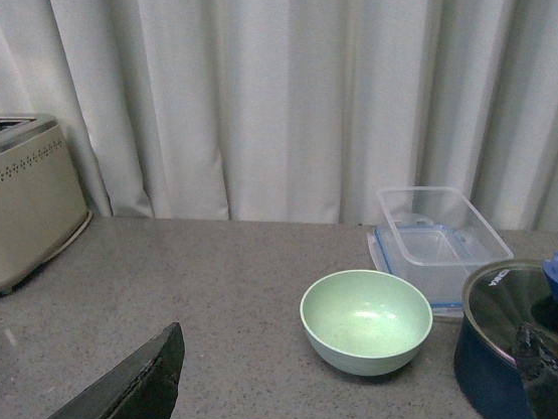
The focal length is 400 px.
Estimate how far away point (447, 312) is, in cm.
48.8
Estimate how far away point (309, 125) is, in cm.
61.0
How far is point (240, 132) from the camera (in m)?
0.63
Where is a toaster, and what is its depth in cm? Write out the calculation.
Location: (36, 206)
Endpoints: (38, 115), (38, 265)
Apparent size = 265 - 115 = 150 px
True size: about 22.9 cm
Depth = focal length * true size / apparent size = 400 * 22.9 / 150 = 61.1 cm
